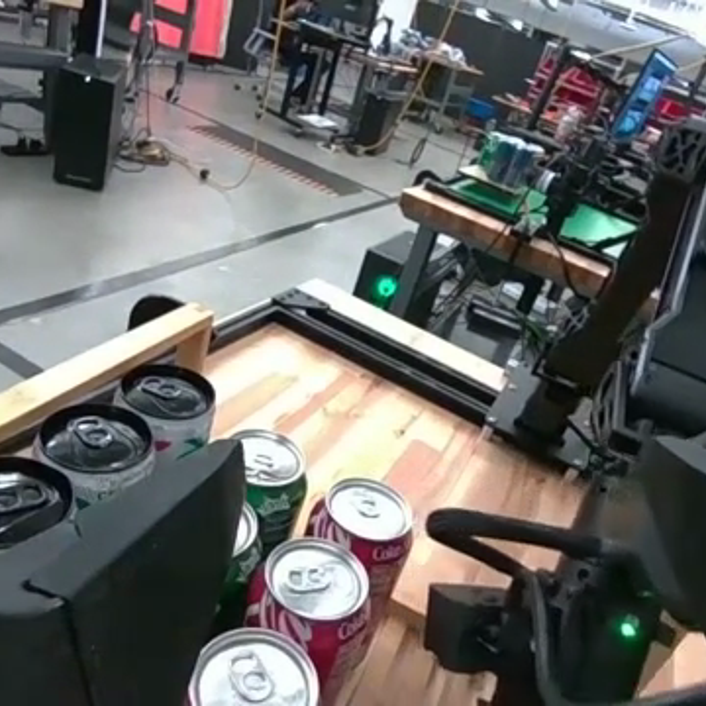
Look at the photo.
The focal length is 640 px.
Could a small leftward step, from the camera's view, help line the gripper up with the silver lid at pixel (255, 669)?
yes
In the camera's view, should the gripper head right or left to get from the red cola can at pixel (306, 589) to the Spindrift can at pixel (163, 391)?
left
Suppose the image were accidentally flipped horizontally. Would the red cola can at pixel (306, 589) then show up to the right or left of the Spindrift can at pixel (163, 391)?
left
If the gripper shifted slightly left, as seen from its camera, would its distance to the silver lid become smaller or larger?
smaller
